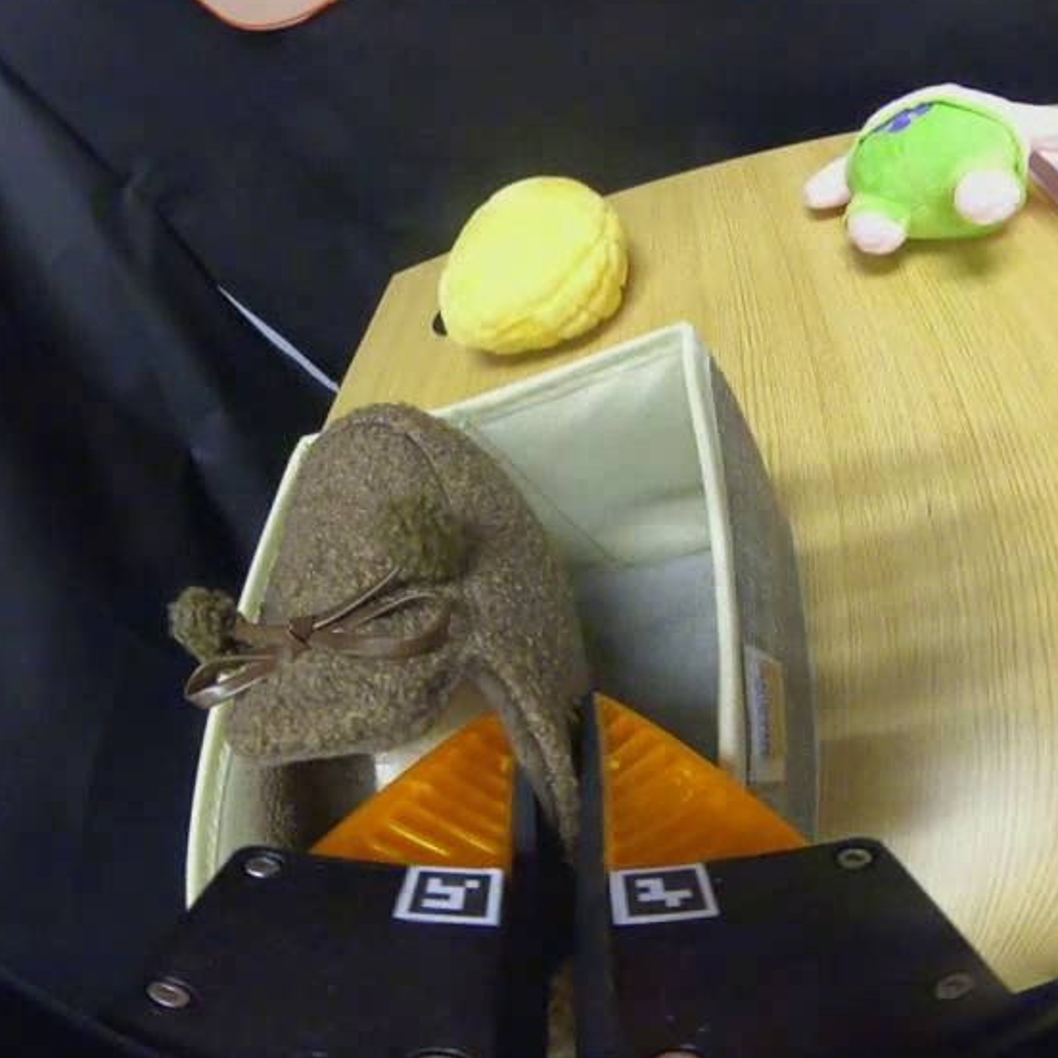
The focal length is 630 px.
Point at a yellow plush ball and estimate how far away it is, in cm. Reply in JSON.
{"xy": [537, 261], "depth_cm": 43.5}
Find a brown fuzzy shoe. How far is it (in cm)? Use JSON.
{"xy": [418, 602], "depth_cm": 13.6}
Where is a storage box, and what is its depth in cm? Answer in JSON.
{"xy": [614, 434], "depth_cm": 23.8}
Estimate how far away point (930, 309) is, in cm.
35.4
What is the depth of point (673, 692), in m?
0.282
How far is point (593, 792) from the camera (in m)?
0.096
